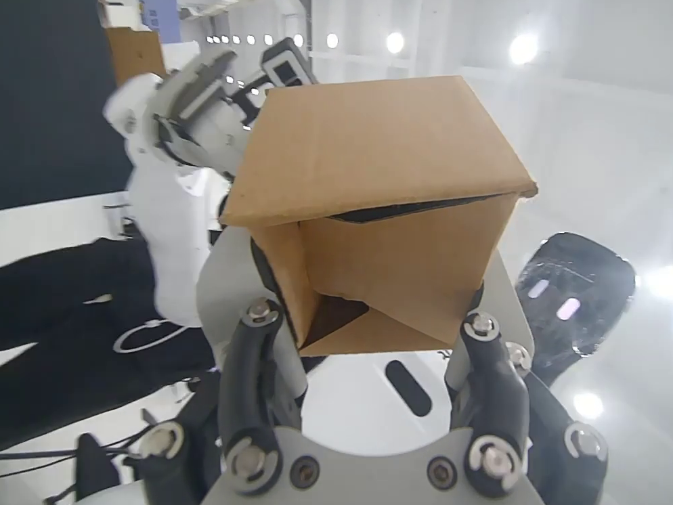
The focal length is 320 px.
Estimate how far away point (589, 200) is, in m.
4.382
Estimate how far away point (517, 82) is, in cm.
473.4
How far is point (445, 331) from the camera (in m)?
0.125
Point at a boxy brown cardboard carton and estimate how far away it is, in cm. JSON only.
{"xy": [377, 195], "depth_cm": 8.1}
